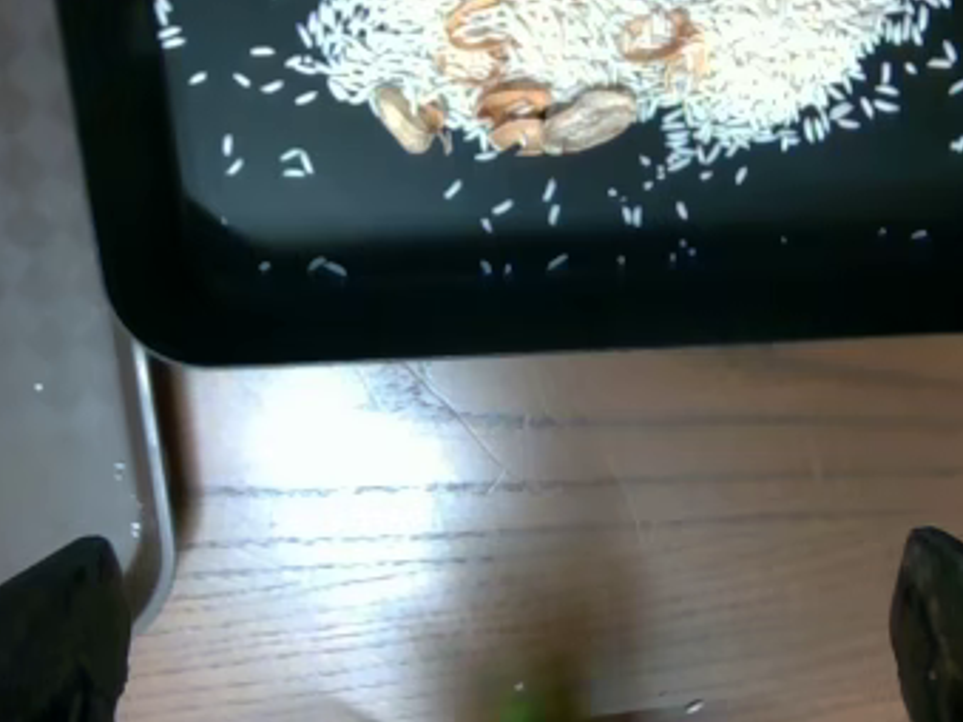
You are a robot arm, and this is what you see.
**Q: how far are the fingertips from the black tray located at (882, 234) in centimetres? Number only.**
21.7

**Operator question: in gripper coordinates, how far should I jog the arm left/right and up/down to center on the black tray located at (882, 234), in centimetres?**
right by 11.4, then down by 3.0

